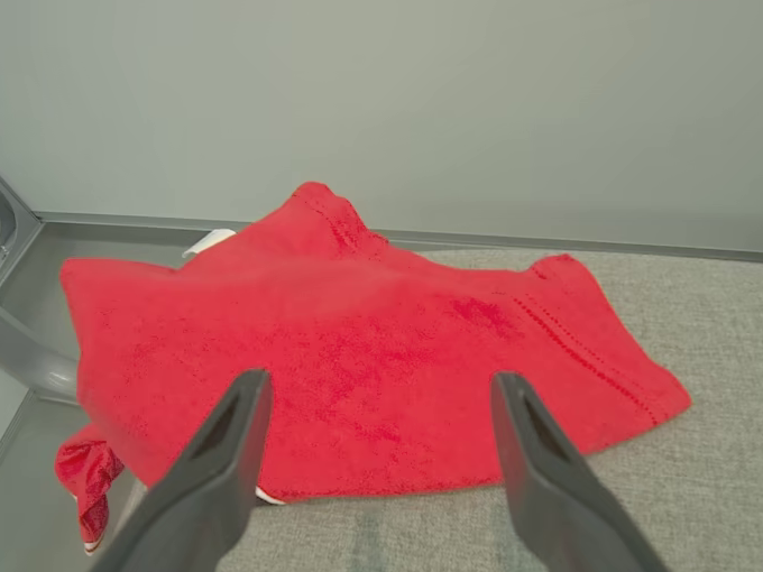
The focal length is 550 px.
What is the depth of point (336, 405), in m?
0.205
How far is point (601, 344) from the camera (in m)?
0.205
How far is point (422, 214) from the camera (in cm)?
59.5
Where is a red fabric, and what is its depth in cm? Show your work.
Location: (380, 331)
Endpoints: (81, 357), (618, 320)
Size in the image = √((618 - 81)² + (357 - 320)²) = 538 px
Real size ≈ 21.7 cm
Depth = focal length · real size / size in the image = 550 · 21.7 / 538 = 22.2 cm
